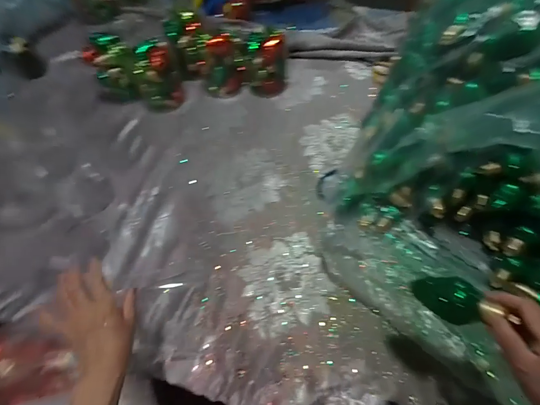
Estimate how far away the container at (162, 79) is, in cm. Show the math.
Edge pixels: (146, 40), (168, 110)
Physical span ≈ 19.9 cm
Apparent span = √((168 - 146)² + (110 - 40)²) = 73 px
Focal length ≈ 300 px
Depth = focal length · physical span / apparent span = 300 · 19.9 / 73 = 81.8 cm
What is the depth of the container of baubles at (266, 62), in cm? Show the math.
Edge pixels: (266, 29), (271, 96)
Physical span ≈ 18.0 cm
Apparent span = √((271 - 266)² + (96 - 29)²) = 67 px
Depth = focal length · physical span / apparent span = 300 · 18.0 / 67 = 80.6 cm
